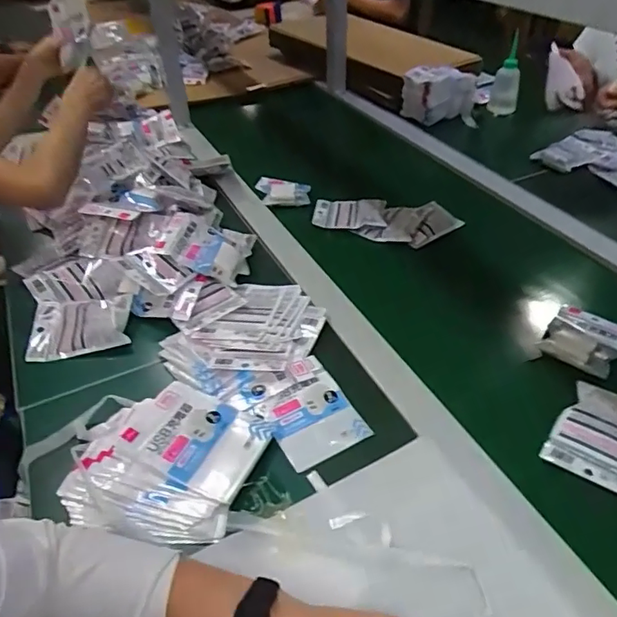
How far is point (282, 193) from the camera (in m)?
0.99
